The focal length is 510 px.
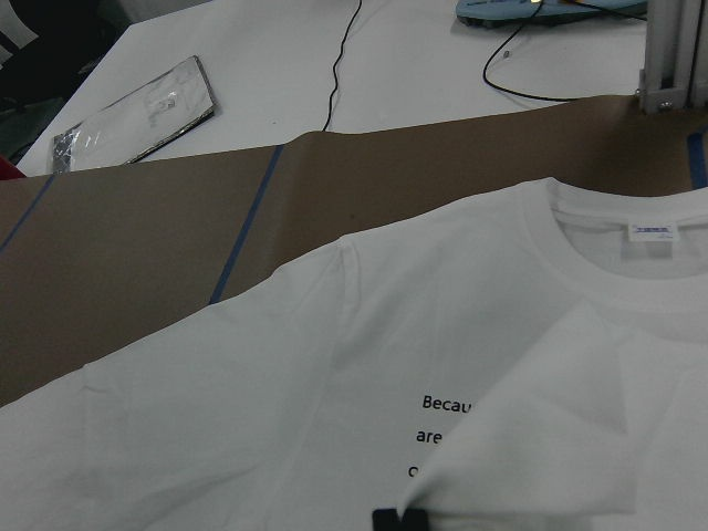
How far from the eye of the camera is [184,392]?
43.2 cm

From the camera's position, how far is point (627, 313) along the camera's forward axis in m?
0.336

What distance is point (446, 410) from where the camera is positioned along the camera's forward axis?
0.341m

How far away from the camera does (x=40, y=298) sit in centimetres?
59.0

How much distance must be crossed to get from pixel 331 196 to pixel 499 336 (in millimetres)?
231

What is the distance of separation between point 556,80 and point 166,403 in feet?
1.901

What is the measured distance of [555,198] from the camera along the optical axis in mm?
409

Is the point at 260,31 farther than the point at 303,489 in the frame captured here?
Yes

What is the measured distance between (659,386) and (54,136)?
1.206 metres

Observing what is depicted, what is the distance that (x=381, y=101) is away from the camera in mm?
752

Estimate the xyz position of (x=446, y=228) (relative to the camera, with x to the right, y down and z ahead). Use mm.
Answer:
(77, -30, 433)

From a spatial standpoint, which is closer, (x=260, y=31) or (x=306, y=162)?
(x=306, y=162)

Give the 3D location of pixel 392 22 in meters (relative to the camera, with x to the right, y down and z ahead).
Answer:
(0.063, -0.414, 0.877)

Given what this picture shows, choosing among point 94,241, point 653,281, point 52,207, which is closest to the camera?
point 653,281

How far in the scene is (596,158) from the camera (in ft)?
1.382

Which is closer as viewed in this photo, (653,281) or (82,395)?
(653,281)

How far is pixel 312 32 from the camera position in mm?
964

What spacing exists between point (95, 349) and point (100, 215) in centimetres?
21.8

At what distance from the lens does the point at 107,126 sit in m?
1.033

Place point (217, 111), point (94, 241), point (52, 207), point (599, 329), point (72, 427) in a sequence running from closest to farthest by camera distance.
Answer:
point (599, 329) < point (72, 427) < point (94, 241) < point (52, 207) < point (217, 111)

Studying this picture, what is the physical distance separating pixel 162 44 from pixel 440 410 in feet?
3.873

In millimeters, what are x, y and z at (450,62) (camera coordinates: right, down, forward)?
(139, -294, 746)

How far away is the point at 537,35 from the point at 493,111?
0.508 feet
